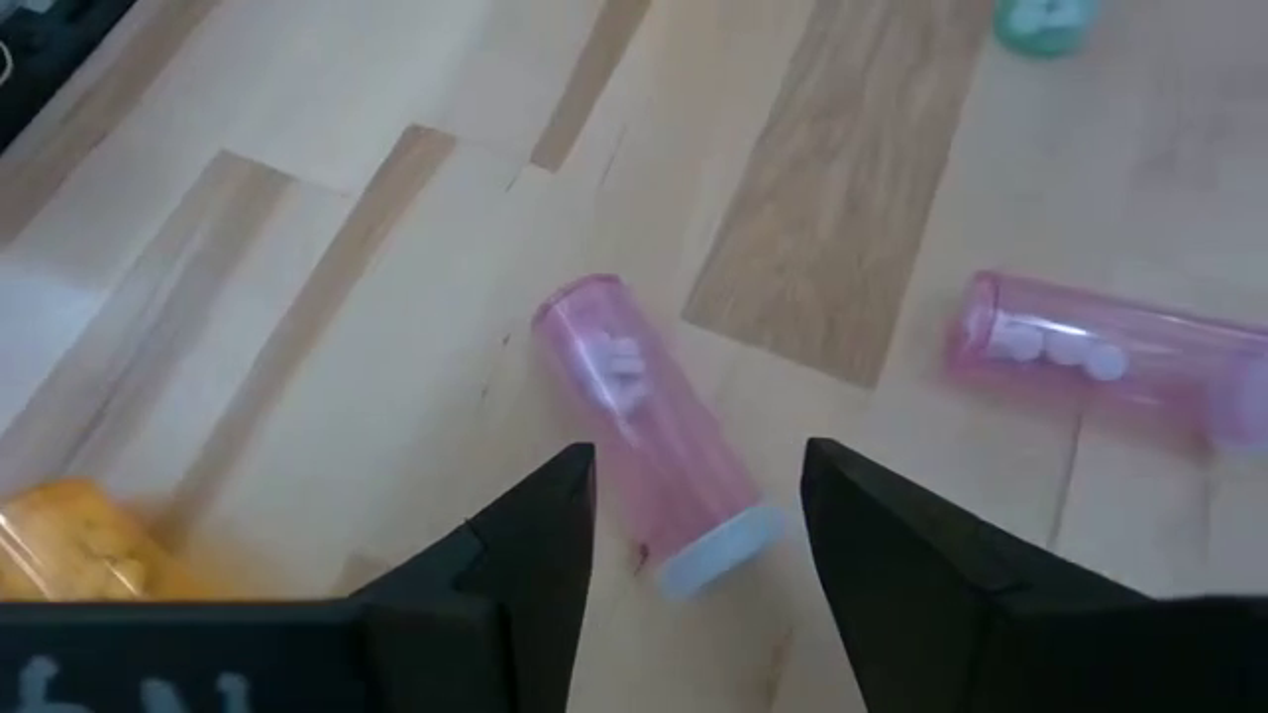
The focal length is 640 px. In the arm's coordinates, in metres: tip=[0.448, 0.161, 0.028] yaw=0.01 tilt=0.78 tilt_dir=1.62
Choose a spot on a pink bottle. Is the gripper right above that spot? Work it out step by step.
Pink bottle: pixel (648, 434)
Where the gripper would land: (699, 497)
Offset right in the image ≈ -0.011 m
Offset up in the image ≈ 0.013 m
Image right, in the arm's axes = (cos(yaw), sin(yaw)) = (cos(0.01), sin(0.01)) = (1.000, 0.010)
Image up, in the arm's axes = (-sin(yaw), cos(yaw)) = (-0.010, 1.000)
Move = offset right * image right + offset up * image up = -0.011 * (1.000, 0.010) + 0.013 * (-0.010, 1.000) = (-0.011, 0.013) m
Target = tip + move = (0.448, 0.161) + (-0.011, 0.013) = (0.437, 0.174) m
Distance to move = sqrt((-0.011)^2 + 0.013^2) = 0.017 m
Lined up (within 0.02 m)? 0.017 < 0.02, so yes
